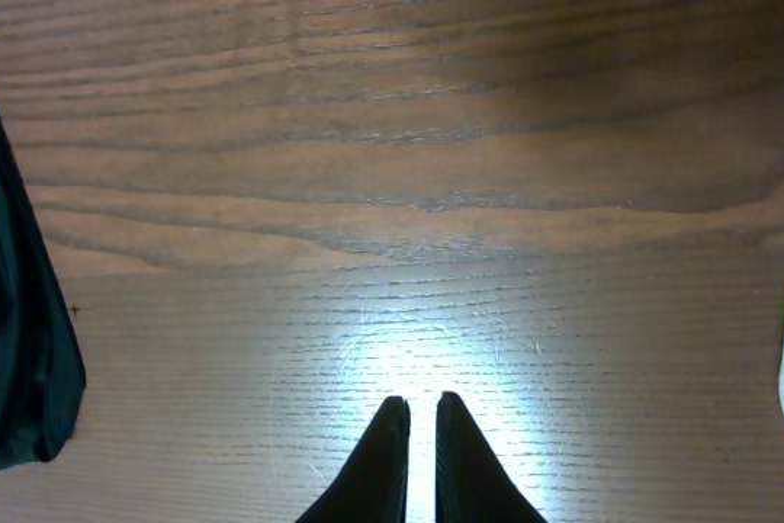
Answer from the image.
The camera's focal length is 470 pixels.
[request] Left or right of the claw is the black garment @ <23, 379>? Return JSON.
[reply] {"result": "left"}
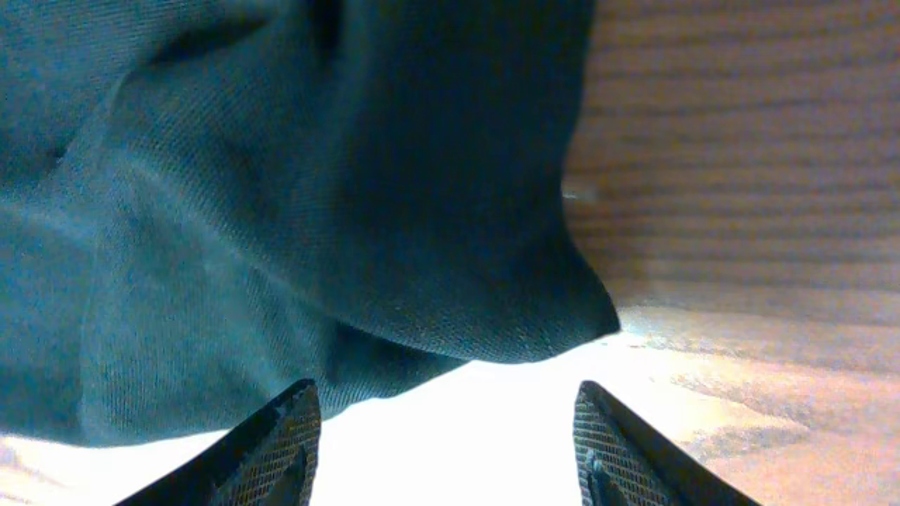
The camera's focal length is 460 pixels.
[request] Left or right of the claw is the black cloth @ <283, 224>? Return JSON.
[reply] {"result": "left"}
